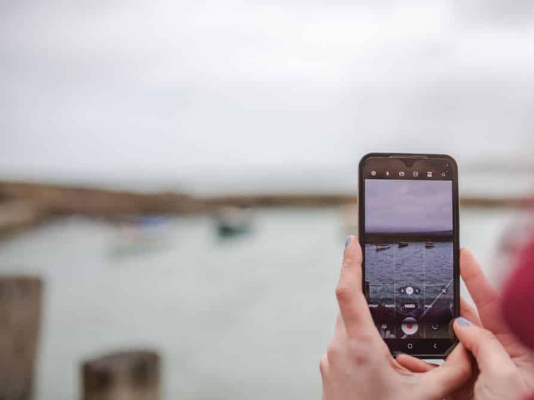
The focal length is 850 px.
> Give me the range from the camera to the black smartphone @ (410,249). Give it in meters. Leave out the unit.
0.665
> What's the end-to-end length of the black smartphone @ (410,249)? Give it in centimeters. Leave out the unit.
15.7
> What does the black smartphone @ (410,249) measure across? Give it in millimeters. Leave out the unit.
74
